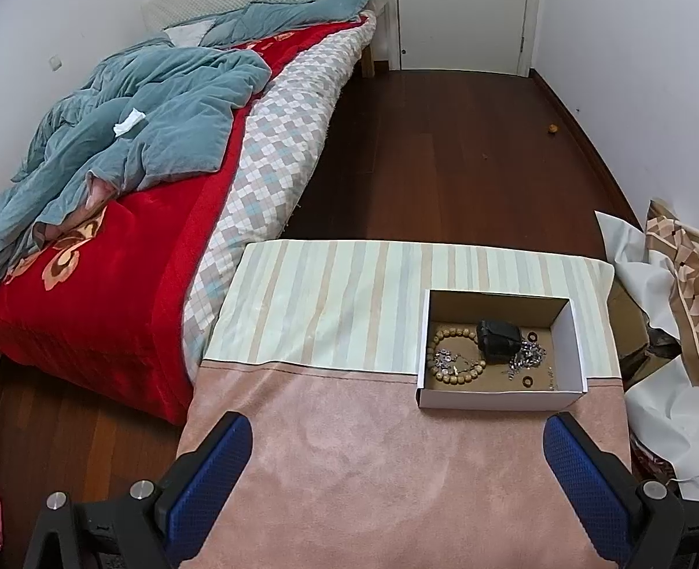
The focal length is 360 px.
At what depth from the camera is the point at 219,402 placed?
1.369 feet

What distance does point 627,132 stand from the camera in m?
0.934

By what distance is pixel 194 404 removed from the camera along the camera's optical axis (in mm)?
421

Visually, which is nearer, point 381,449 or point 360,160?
point 381,449

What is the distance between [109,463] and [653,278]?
5.312 ft

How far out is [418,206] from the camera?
3.955ft

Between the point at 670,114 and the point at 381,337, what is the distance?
112.1 centimetres

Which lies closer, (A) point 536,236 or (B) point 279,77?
(B) point 279,77

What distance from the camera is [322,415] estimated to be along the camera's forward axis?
393mm

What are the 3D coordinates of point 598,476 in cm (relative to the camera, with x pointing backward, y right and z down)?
(-6.4, 6.2, 4.9)

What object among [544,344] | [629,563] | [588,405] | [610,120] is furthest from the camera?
[610,120]

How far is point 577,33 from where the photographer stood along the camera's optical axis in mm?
1118

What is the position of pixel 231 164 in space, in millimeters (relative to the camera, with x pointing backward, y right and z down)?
(-659, -242, -241)

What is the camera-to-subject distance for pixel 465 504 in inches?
12.13

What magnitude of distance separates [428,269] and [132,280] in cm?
46.0

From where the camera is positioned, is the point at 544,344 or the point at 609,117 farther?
the point at 609,117

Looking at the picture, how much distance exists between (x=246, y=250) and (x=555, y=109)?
6.147 ft

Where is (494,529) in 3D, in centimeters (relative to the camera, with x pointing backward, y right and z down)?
(-28.5, 14.5, 25.7)

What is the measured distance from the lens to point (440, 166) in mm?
1330

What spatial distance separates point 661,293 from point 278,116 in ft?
3.430

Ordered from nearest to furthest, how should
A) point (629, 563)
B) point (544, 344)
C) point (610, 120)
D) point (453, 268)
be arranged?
1. point (629, 563)
2. point (544, 344)
3. point (453, 268)
4. point (610, 120)

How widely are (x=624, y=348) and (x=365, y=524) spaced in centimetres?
73.5

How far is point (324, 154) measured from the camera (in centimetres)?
146.2
